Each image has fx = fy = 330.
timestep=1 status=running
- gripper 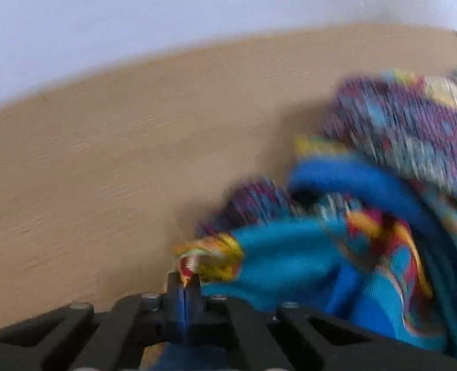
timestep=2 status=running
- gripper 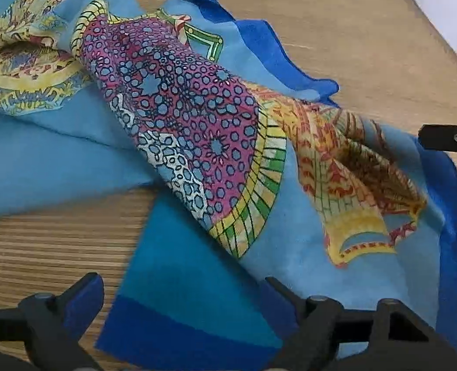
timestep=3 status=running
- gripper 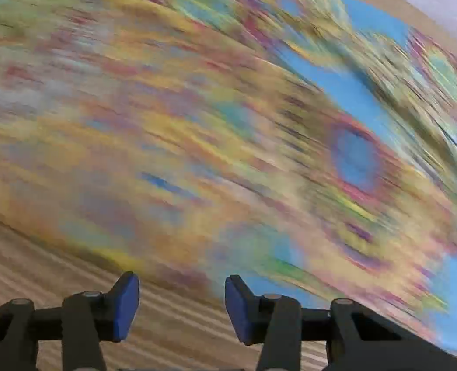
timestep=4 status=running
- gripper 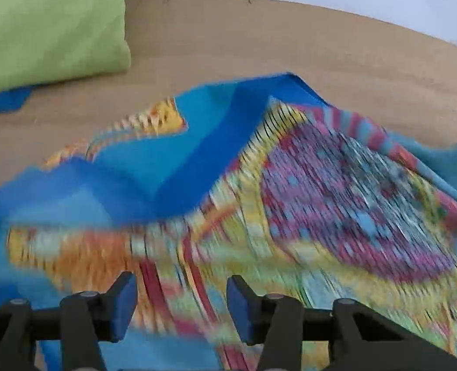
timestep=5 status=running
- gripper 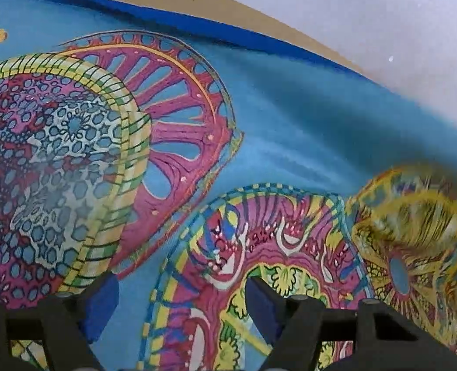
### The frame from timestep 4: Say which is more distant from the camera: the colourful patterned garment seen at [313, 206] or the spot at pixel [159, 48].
the spot at pixel [159, 48]

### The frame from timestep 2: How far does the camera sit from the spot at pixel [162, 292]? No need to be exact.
I'd estimate 193mm.

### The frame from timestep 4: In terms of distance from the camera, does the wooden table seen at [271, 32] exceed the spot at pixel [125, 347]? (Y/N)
Y

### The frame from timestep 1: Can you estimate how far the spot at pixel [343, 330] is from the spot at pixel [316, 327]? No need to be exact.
The distance is about 9mm.

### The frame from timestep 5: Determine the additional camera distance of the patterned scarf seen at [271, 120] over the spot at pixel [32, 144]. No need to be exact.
Approximately 100mm.

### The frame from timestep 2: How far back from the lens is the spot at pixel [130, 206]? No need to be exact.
Somewhere near 227mm.

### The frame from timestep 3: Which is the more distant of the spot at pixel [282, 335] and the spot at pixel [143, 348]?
Probably the spot at pixel [143, 348].

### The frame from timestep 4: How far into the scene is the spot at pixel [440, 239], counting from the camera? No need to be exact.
258mm.

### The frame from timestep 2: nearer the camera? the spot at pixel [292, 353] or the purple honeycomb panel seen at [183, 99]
Should be the spot at pixel [292, 353].

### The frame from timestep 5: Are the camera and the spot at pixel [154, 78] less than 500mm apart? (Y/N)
Y

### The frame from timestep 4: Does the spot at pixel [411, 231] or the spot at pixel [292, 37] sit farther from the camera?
The spot at pixel [292, 37].

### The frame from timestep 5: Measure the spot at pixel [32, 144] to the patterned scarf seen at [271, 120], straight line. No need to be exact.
About 187mm apart.

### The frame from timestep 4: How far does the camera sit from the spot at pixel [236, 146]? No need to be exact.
Around 303mm.

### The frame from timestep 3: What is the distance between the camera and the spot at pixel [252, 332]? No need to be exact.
92mm or so.

